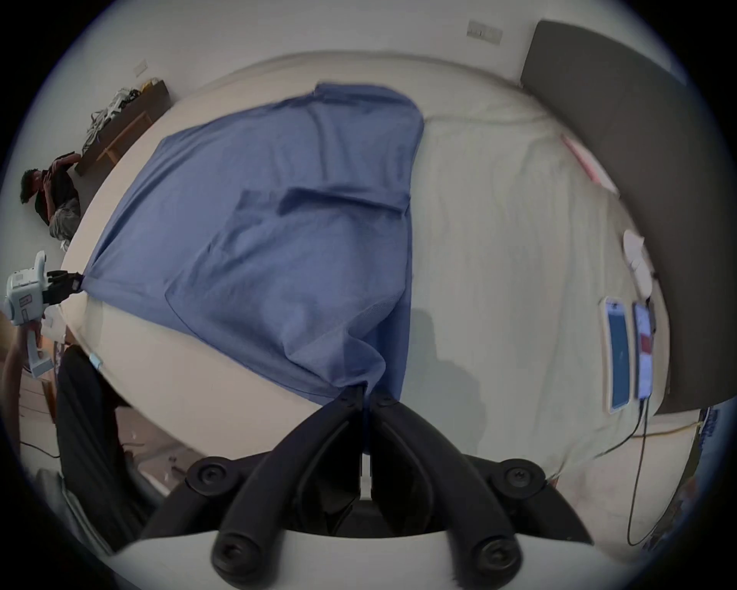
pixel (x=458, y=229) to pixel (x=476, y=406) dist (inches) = 6.5
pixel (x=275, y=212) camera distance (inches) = 8.0
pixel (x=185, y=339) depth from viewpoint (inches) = 6.7
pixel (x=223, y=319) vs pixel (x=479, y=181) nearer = pixel (x=223, y=319)
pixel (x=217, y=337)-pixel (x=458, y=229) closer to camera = pixel (x=217, y=337)
